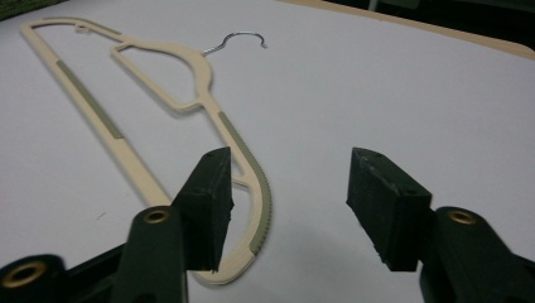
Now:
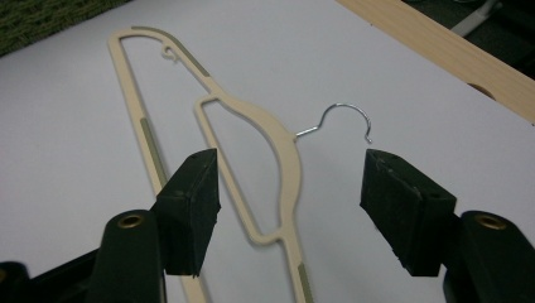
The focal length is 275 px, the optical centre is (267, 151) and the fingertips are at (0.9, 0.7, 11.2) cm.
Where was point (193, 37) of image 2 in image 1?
[104, 18]
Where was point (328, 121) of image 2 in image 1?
[230, 44]
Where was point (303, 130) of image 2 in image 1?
[208, 48]
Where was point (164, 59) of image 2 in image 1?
[78, 34]
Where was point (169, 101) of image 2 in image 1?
[85, 53]
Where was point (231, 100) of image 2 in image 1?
[143, 43]
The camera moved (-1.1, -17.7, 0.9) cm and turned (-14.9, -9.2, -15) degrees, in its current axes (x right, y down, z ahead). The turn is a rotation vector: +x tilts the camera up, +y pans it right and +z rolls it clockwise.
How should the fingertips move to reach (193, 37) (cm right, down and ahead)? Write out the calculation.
In image 1: (104, 18)
Lens distortion: small
Corrected for the turn = (104, 18) rotated by (14.9, 9.2, 15) degrees = (186, -109)
Parallax in y = -109 − 37 = -146 px
Pixels from centre = -109 − 151 = -260 px
Depth = (focal length × move down − pixels from centre × move ahead) ÷ parallax = (275 × (-17.7) − (-260) × 0.9) ÷ (-146) = (-4867.5 − (-234)) ÷ (-146) = -4633.5 ÷ (-146) = 31.7 cm
Right of the camera = (x − centre x) × depth ÷ focal length = (193 − 267) × 31.7 ÷ 275 = -8.5 cm
Down from the camera = (y − centre y) × depth ÷ focal length = (37 − 151) × 31.7 ÷ 275 = -13.1 cm
Offset = (right, down, depth) − fingertips = (-8.5, -13.1, 31.7) − (0.9, 0.7, 11.2) = (-9.4, -13.8, 20.5) cm
If I closed now, would that point be between the fingertips? no
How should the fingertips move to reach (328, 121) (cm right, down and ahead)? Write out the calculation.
In image 1: (230, 44)
Lens distortion: small
Corrected for the turn = (230, 44) rotated by (14.9, 9.2, 15) degrees = (316, -50)
Parallax in y = -50 − 121 = -171 px
Pixels from centre = -50 − 151 = -201 px
Depth = (focal length × move down − pixels from centre × move ahead) ÷ parallax = (275 × (-17.7) − (-201) × 0.9) ÷ (-171) = (-4867.5 − (-180.9)) ÷ (-171) = -4686.6 ÷ (-171) = 27.4 cm
Right of the camera ≈ 6.2 cm
Down from the camera ≈ -2.9 cm
Offset = (right, down, depth) − fingertips = (6.2, -2.9, 27.4) − (0.9, 0.7, 11.2) = (5.3, -3.6, 16.2) cm
If I closed now, would that point be between the fingertips? no
